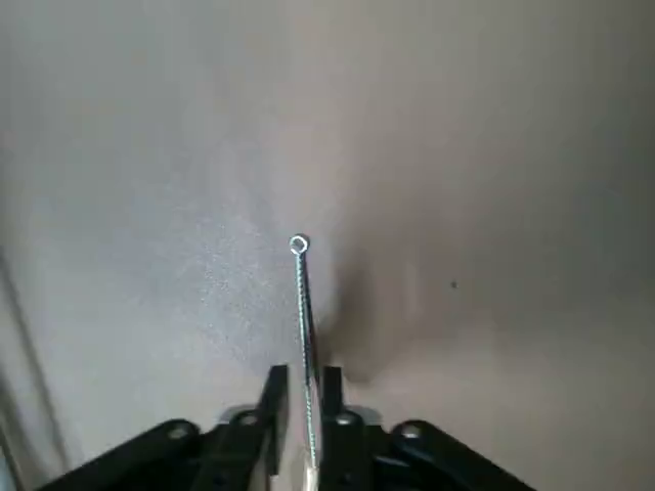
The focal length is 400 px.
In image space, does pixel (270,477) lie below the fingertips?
yes

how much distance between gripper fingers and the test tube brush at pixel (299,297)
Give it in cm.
around 3.5 cm

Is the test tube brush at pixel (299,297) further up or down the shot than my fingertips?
up

